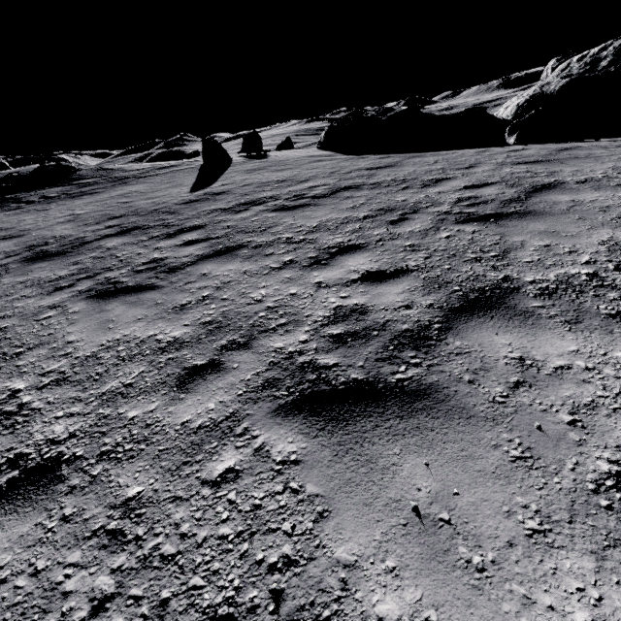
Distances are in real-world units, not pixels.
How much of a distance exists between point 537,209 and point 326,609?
222 inches

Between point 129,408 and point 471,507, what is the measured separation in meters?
2.54

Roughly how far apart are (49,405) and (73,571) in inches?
66.5

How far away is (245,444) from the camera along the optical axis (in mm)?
2107

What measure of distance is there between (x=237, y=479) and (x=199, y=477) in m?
0.26

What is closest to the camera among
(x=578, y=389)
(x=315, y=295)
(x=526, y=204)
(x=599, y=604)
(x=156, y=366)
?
(x=599, y=604)

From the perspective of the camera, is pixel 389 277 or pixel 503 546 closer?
pixel 503 546

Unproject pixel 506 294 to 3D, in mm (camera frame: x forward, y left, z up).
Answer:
(3070, -1933, 158)

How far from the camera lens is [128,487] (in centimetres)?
199

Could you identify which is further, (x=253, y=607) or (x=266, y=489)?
(x=266, y=489)

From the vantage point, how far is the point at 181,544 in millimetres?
1654

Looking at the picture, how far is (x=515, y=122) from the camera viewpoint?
12203 millimetres

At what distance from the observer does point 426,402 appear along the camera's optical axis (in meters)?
2.15

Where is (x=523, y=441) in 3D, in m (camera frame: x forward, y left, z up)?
(1.82, -1.25, -0.76)

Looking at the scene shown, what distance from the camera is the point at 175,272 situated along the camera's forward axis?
5.02 m

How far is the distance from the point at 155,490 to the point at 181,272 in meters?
3.66

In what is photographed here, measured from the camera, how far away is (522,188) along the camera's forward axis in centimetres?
571

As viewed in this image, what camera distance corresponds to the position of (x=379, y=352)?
266 centimetres

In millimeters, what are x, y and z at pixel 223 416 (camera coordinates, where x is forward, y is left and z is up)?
(2346, 656, -803)

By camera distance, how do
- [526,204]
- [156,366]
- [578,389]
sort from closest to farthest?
[578,389] < [156,366] < [526,204]

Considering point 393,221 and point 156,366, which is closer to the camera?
point 156,366

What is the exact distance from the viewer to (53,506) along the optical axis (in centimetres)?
196

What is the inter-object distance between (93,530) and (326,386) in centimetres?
166
